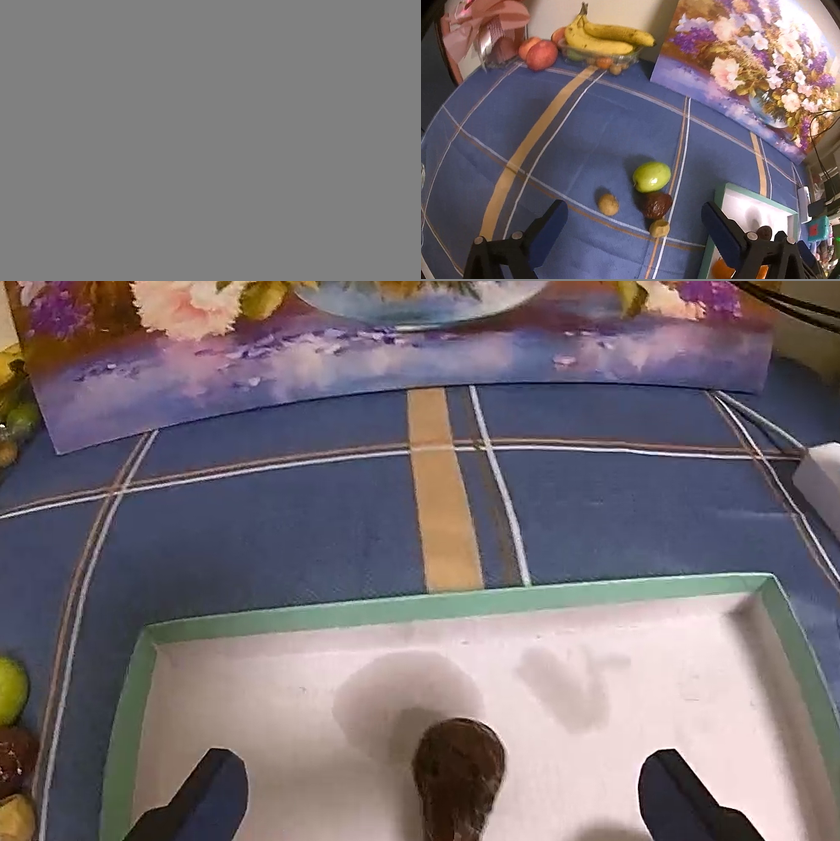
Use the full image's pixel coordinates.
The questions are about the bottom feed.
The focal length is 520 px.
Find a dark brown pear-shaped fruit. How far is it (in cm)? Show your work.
Location: (460, 802)
Edge pixels: (414, 783), (492, 810)
Span in pixels = sqrt((492 - 414)^2 + (810 - 783)^2) = 83 px
Real span ≈ 2.8 cm
Depth = focal length * real span / span in pixels = 520 * 2.8 / 83 = 17.5 cm
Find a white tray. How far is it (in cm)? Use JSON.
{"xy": [809, 673], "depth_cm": 18.6}
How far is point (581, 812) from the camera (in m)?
0.183
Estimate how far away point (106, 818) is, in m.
0.154
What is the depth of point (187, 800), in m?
0.083
